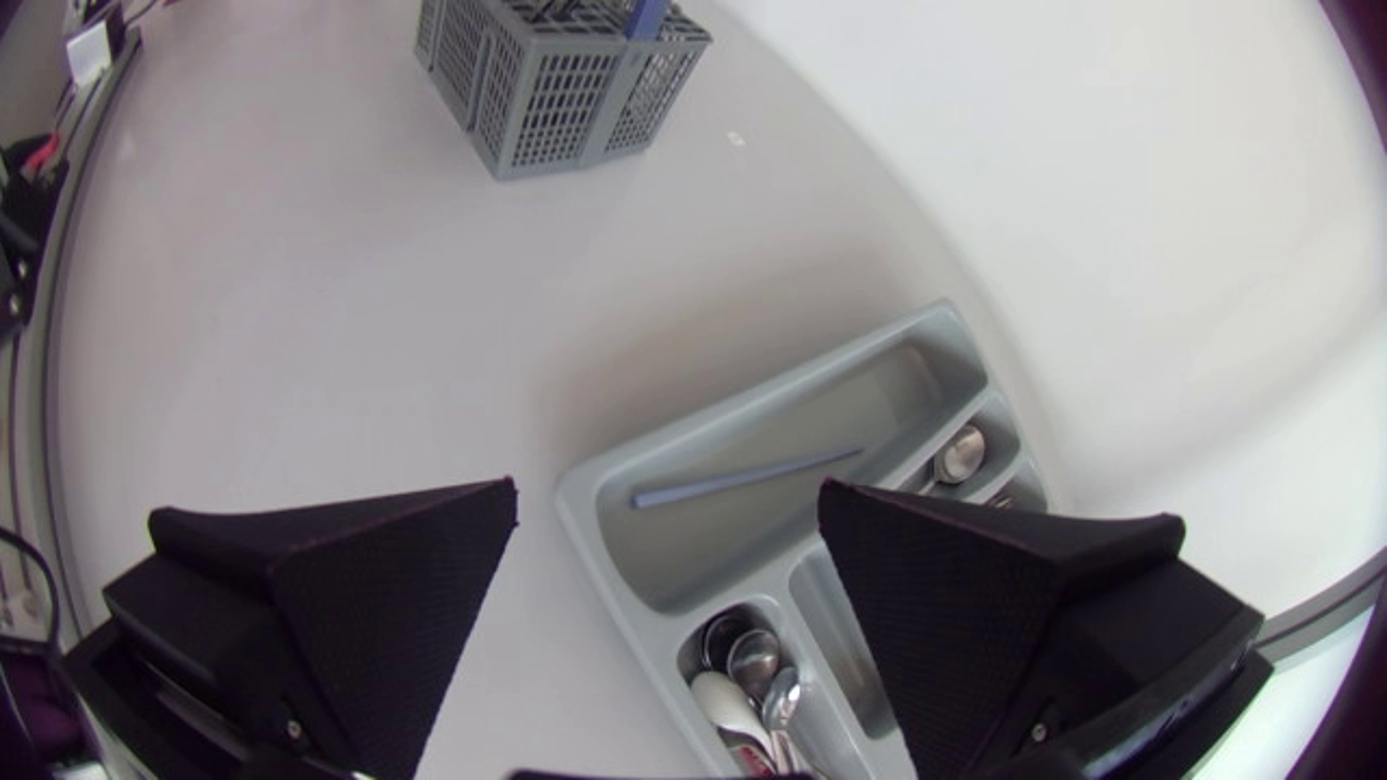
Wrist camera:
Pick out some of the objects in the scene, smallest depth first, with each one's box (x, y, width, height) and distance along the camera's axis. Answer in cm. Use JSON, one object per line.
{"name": "metal spoon", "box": [689, 672, 80, 80], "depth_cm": 20.1}
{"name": "metal spoon", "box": [761, 665, 41, 109], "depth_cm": 20.7}
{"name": "metal spoon", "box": [726, 628, 54, 74], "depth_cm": 21.2}
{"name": "gray cutlery basket", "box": [416, 0, 295, 180], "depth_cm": 26.4}
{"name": "metal spoon", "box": [919, 425, 67, 69], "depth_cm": 35.0}
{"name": "gray cutlery tray", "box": [557, 301, 490, 479], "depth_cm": 37.8}

